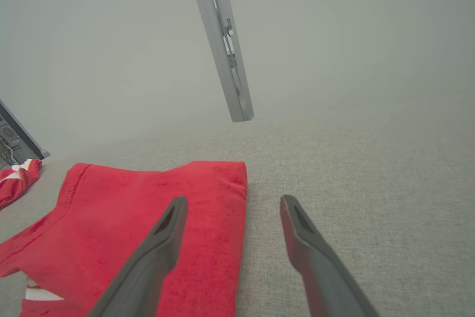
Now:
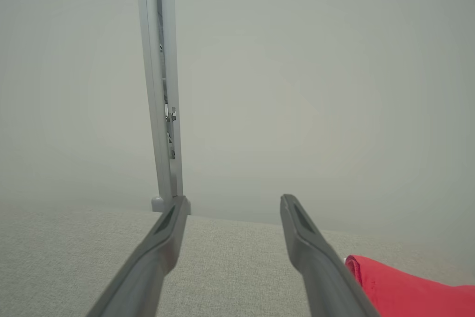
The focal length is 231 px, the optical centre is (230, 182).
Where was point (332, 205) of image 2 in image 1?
[428, 87]
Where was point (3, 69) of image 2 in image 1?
[77, 37]
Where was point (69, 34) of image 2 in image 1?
out of view
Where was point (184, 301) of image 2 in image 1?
[281, 164]
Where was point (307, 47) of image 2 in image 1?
out of view
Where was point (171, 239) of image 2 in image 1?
on the gripper
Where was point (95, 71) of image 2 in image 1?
[149, 8]
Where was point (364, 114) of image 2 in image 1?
out of view
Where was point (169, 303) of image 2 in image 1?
[269, 167]
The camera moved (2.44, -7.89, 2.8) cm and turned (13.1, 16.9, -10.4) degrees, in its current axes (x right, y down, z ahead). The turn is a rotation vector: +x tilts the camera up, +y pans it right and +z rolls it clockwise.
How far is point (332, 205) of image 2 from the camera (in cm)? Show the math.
Same point in image 1: (428, 87)
Lens distortion: too large to triangulate
Estimated depth ≈ 63.2 cm
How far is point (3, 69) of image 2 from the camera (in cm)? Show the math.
Same point in image 1: (77, 37)
Lens distortion: too large to triangulate
Estimated depth ≈ 57.5 cm
